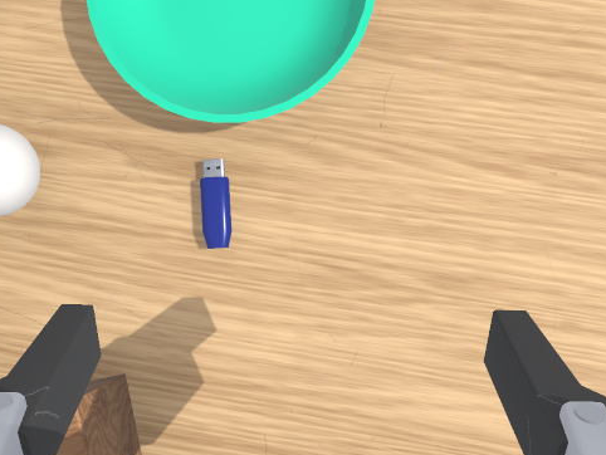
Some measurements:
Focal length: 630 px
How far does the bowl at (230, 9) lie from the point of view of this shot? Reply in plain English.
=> Relative to the camera, the bowl at (230, 9) sits at a depth of 240mm.
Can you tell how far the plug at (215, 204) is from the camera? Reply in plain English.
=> In this image, the depth of the plug at (215, 204) is roughly 232mm.
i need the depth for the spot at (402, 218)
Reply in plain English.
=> The camera is separated from the spot at (402, 218) by 237mm.
